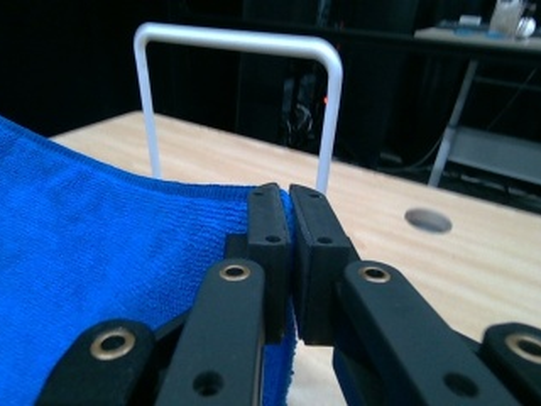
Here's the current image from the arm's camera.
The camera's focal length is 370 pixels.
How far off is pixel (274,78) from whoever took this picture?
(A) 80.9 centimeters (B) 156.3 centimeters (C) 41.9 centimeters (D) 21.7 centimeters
B

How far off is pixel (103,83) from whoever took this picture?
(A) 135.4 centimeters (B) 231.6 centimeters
A

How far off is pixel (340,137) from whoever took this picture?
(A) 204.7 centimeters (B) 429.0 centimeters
A

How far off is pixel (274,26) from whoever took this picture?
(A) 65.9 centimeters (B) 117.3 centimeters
B

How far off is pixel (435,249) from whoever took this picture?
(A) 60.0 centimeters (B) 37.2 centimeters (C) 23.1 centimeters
B

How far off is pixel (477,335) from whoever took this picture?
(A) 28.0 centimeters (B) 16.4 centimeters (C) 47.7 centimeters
A

